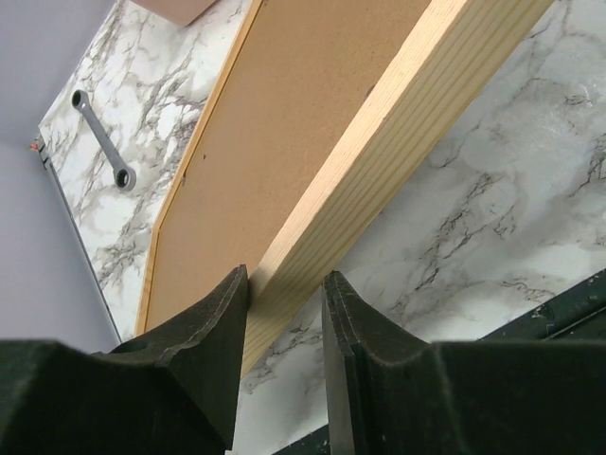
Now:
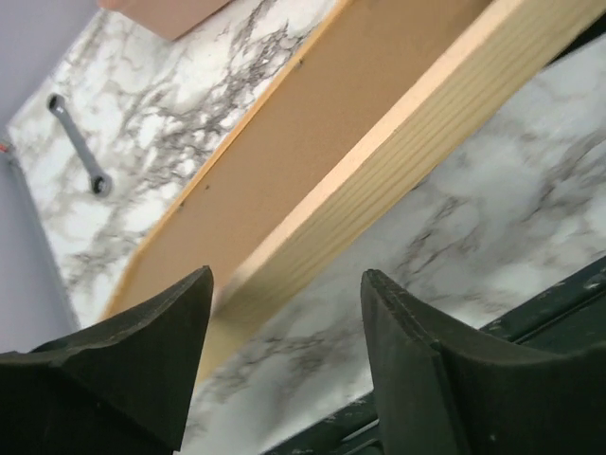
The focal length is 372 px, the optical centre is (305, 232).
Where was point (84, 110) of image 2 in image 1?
[106, 104]
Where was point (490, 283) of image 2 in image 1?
[530, 267]
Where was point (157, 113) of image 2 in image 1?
[175, 102]
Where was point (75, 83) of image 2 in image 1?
[96, 79]
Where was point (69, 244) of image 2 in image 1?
[99, 238]
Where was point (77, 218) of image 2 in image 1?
[105, 212]
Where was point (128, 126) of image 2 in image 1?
[148, 118]
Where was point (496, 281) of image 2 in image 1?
[538, 264]
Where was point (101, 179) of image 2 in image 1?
[126, 173]
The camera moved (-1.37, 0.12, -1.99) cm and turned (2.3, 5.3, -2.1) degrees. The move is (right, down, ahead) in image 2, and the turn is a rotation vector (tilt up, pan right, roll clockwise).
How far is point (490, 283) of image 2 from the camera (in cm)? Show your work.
In image 1: (530, 267)
Lens distortion: small
Without the rotation = (530, 267) rotated by (-2.3, -5.3, 2.1) degrees = (485, 287)
Parallax in x = 485 - 490 = -5 px, too small to triangulate
Depth ≈ 35.0 cm
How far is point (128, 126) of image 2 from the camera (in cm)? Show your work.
In image 1: (148, 118)
Lens distortion: small
Without the rotation = (148, 118) rotated by (-2.3, -5.3, 2.1) degrees = (112, 123)
Parallax in x = 112 - 128 = -16 px
Pixels from centre = 112 - 305 = -193 px
Depth = (focal length × move right - pixels from centre × move ahead) / parallax = (372 × (-1.37) - (-193) × (-1.99)) / (-16) = (-509.64 - 384.07) / (-16) = -893.71 / (-16) = 55.9 cm
